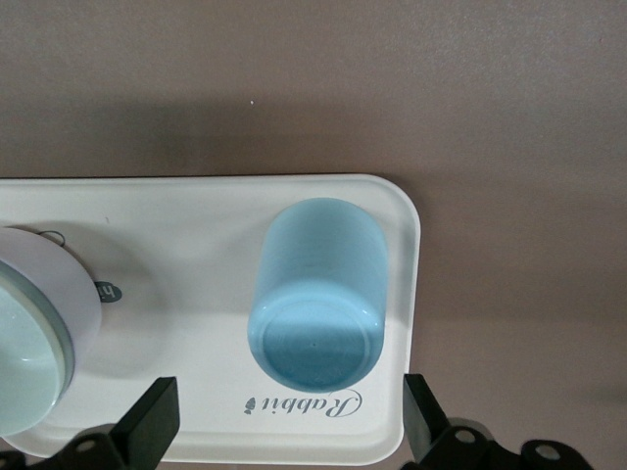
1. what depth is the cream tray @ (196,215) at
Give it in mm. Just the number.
224
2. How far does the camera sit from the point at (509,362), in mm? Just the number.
255
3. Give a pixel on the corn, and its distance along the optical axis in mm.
not found
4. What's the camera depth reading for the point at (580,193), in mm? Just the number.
210
